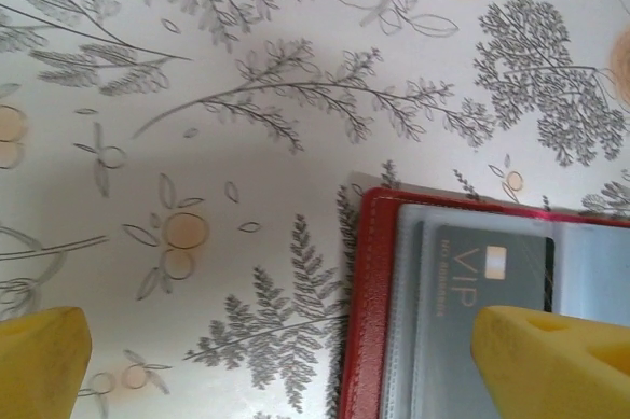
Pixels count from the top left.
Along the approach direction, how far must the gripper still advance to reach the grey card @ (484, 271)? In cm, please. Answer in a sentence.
The grey card @ (484, 271) lies ahead of the gripper tips, along the gripper axis, by 4.5 cm.
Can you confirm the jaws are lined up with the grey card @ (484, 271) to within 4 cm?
Nope.
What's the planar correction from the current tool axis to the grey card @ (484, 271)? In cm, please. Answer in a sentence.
The in-plane displacement from the gripper axis to the grey card @ (484, 271) amounts to 6.6 cm to the right and 2.3 cm down.
